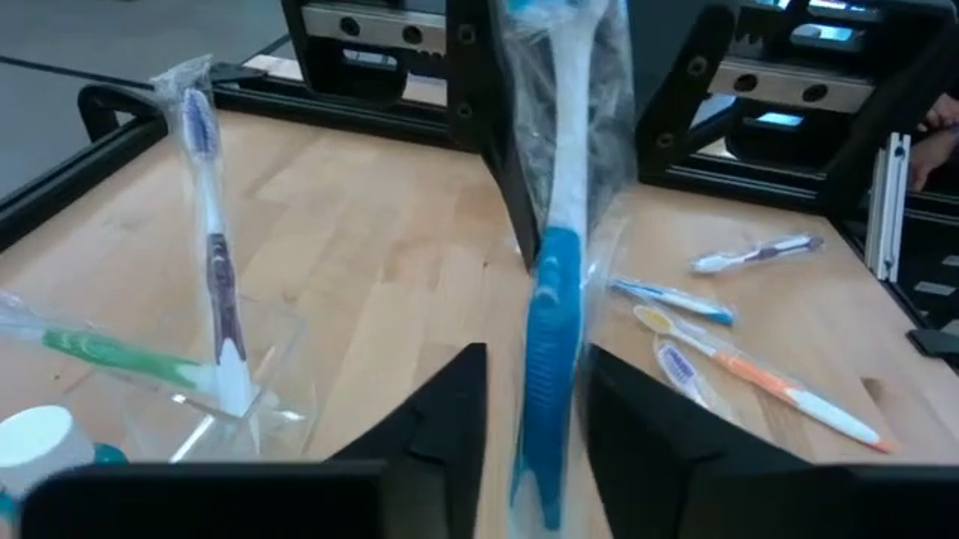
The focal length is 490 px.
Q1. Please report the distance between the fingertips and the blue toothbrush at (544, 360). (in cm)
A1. 1.8 cm

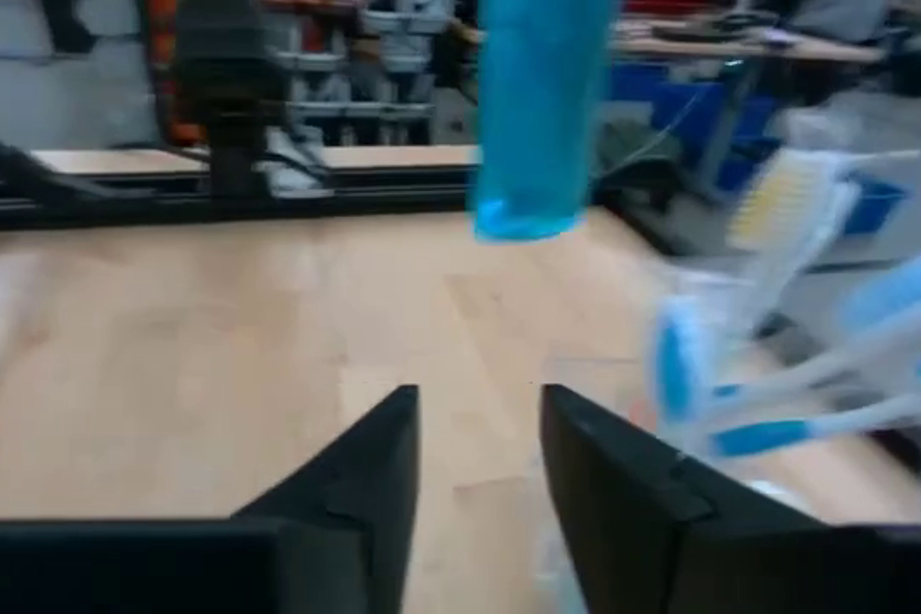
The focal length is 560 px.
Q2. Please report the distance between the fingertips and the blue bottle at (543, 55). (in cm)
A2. 7.4 cm

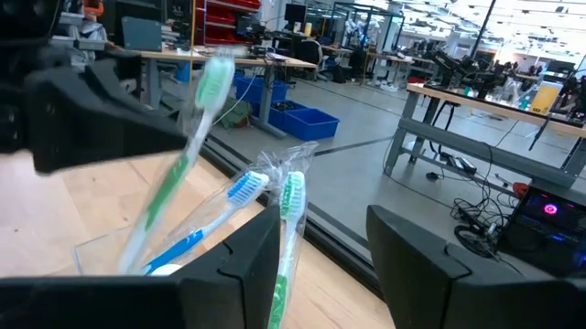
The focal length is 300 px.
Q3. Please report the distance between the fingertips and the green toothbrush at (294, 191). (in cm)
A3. 7.4 cm

